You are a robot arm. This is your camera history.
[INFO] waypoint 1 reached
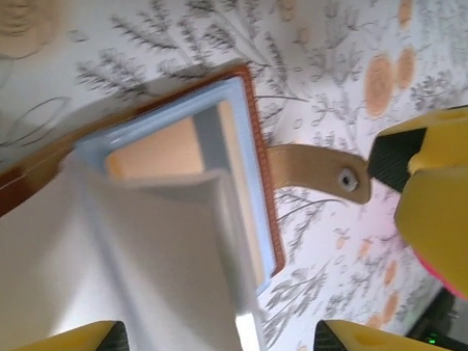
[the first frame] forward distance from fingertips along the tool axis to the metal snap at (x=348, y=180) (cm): 8.2
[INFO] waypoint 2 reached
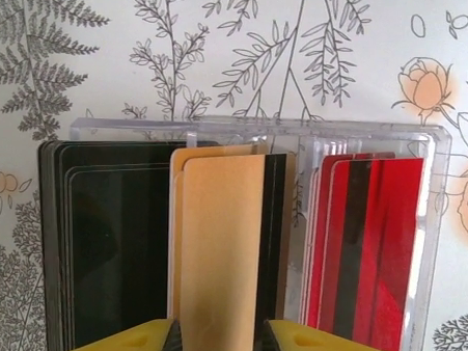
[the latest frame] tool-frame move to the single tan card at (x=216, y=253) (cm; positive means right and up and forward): (-0.1, 0.5, 2.7)
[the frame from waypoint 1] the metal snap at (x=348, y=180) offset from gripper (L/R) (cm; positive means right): 5.3
